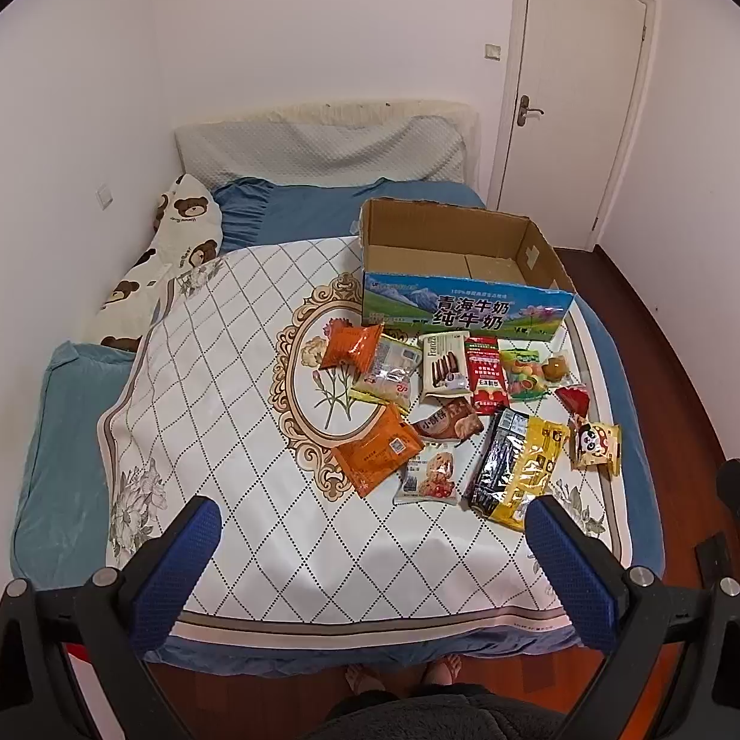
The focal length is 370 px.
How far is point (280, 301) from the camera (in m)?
0.482
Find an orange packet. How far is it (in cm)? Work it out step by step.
Position in the image: (377, 456)
Opposite edges: (344, 475), (408, 423)
Size in the image = sqrt((408 - 344)^2 + (475 - 423)^2) = 82 px
Physical size ≈ 8.1 cm
Distance from the camera = focal length * physical size / size in the image = 370 * 8.1 / 82 = 36.5 cm
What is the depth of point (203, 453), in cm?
35.4
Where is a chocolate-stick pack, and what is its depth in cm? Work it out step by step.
Position in the image: (445, 364)
Opposite edges: (422, 367), (467, 363)
Size in the image = sqrt((467 - 422)^2 + (367 - 363)^2) = 45 px
Physical size ≈ 5.1 cm
Distance from the camera = focal length * physical size / size in the image = 370 * 5.1 / 45 = 41.9 cm
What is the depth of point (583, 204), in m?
1.868
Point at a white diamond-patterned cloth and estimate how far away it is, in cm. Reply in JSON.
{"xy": [250, 462], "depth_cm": 35.5}
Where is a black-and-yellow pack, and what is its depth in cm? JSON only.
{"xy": [517, 471], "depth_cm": 34.2}
